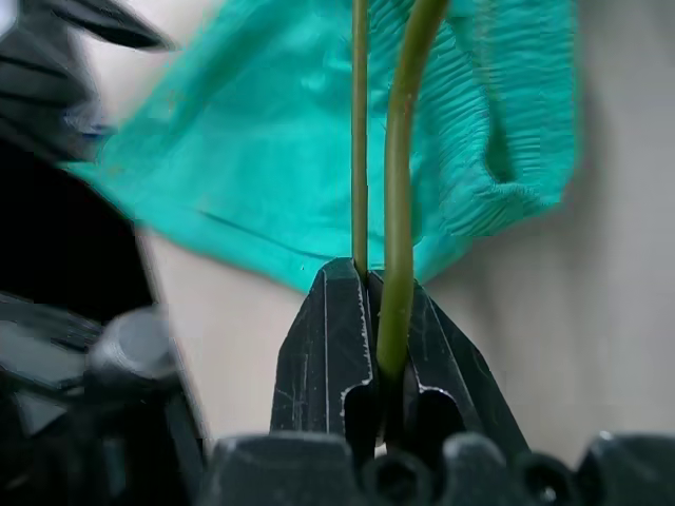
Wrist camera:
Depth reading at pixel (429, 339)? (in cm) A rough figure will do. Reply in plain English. Around 7 centimeters.
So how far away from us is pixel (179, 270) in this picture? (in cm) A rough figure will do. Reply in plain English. It's 23 centimeters away.
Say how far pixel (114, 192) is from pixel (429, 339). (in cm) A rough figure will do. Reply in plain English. About 26 centimeters.
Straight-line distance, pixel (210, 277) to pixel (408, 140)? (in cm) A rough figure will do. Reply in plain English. About 18 centimeters.
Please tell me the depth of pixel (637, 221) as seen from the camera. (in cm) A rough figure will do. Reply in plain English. I'd estimate 15 centimeters.
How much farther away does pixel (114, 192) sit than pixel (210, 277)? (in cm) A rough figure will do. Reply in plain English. Something like 5 centimeters.
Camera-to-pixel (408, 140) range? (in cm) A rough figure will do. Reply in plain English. Estimated at 6 centimeters.
